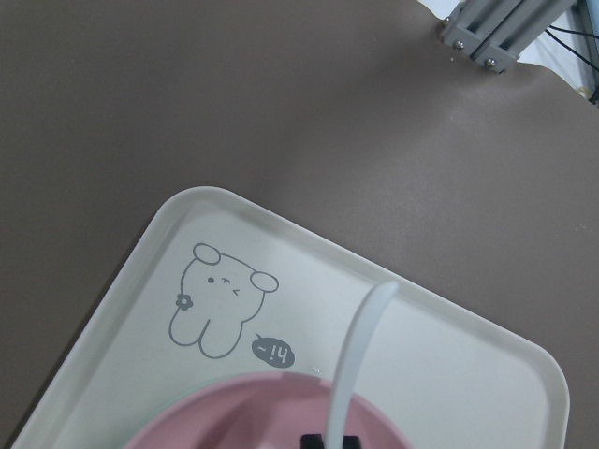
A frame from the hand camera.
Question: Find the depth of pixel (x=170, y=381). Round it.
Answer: Around 10 in.

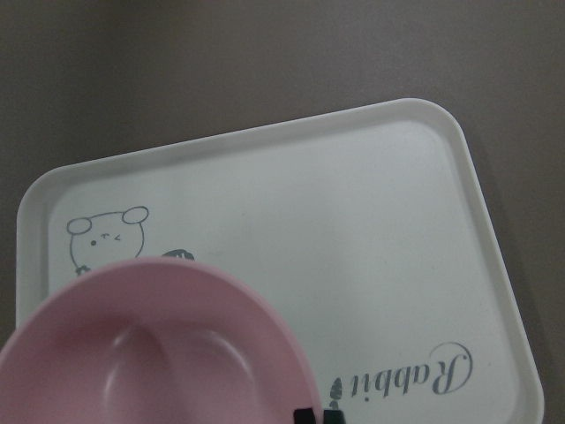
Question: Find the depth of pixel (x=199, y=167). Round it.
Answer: Around 11 in.

